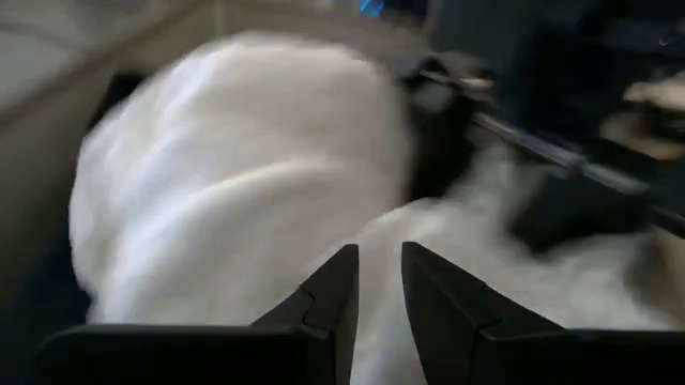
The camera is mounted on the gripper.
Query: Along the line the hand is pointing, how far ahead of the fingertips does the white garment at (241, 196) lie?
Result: 0.024 metres
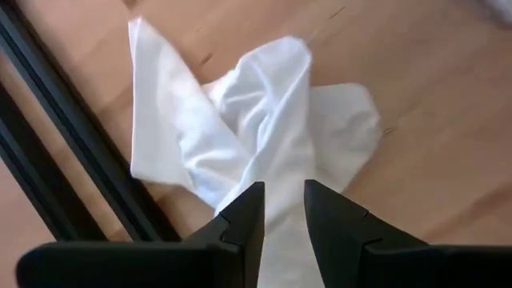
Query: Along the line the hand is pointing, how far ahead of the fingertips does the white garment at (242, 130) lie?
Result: 0.066 metres
